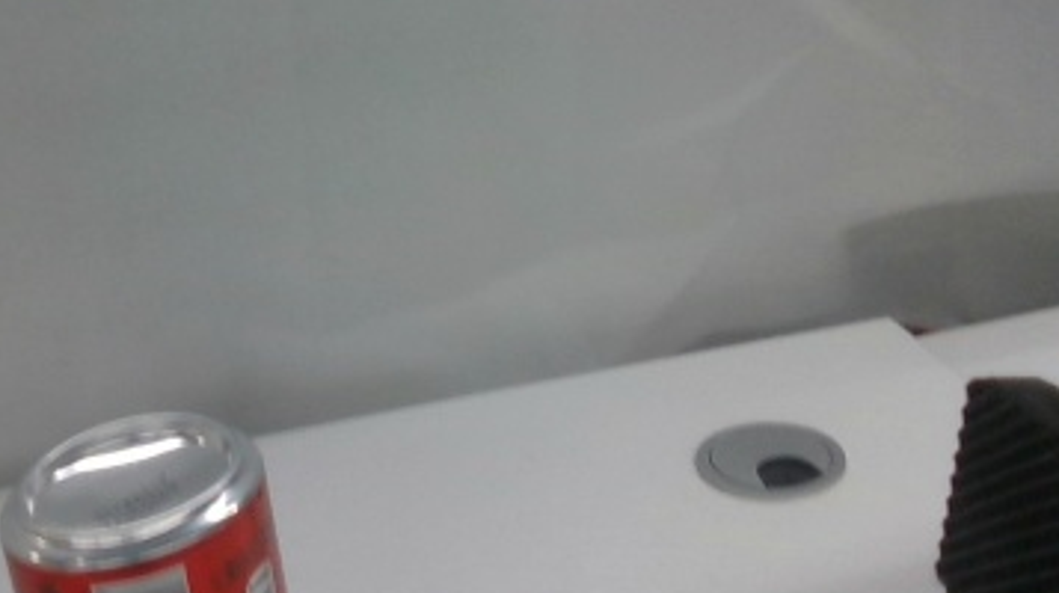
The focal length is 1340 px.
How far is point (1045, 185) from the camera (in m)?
0.71
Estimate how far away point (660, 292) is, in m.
0.67
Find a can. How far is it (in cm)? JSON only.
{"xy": [137, 514], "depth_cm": 27.1}
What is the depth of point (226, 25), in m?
0.59
